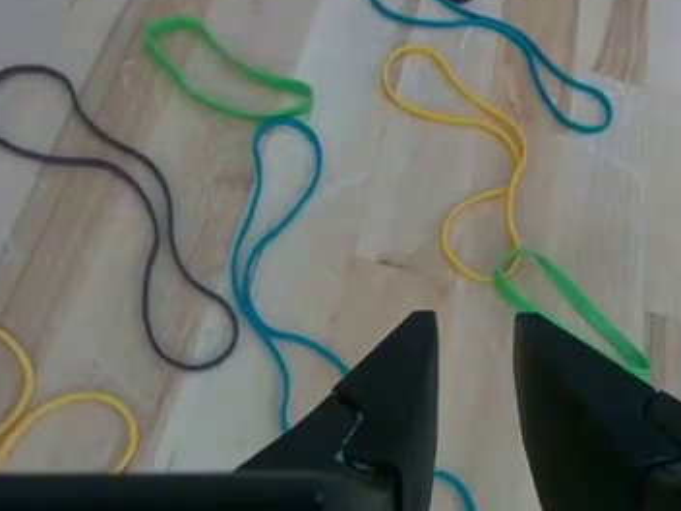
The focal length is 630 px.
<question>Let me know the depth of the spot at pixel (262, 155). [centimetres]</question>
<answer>26.4 cm.</answer>
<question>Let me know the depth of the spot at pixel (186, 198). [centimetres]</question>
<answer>25.2 cm.</answer>
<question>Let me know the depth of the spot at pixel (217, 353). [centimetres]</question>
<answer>23.1 cm.</answer>
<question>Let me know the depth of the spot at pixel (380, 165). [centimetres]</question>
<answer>27.1 cm.</answer>
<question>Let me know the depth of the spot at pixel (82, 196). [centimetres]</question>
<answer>24.6 cm.</answer>
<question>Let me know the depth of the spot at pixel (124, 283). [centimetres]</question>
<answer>23.6 cm.</answer>
